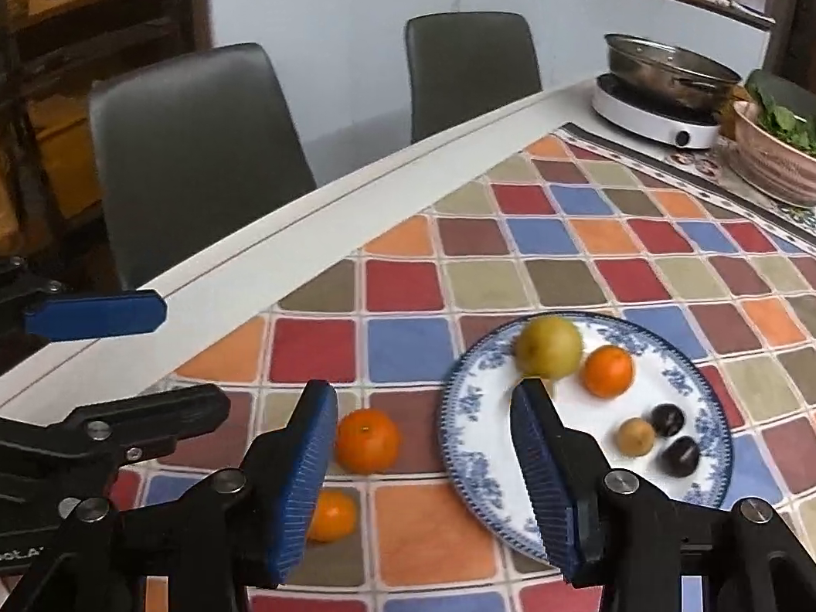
Left/right direction to push the orange located at (x=367, y=437) to the yellowish fruit located at (x=547, y=350): right.
Given the location of the yellowish fruit located at (x=547, y=350), the move that brings the blue-and-white plate located at (x=474, y=419) there in camera terms is 5.2 centimetres to the right, 4.5 centimetres up and 1.3 centimetres forward.
